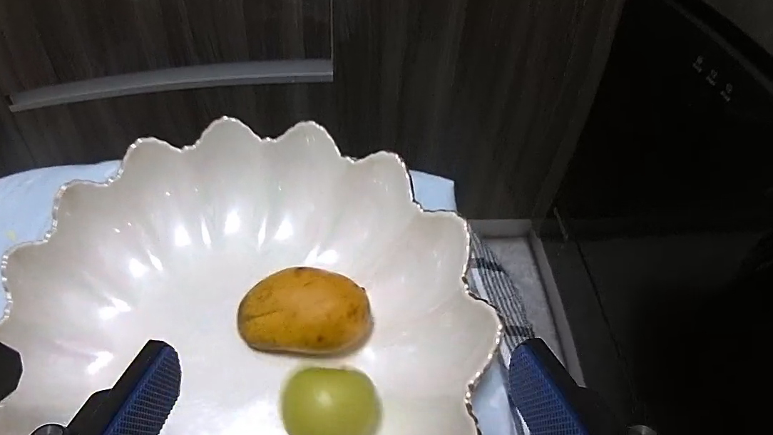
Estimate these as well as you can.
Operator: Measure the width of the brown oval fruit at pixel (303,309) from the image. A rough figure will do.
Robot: 5 centimetres
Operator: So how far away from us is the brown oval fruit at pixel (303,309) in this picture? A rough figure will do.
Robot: 24 centimetres
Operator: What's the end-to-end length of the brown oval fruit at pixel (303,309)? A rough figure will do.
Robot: 7 centimetres
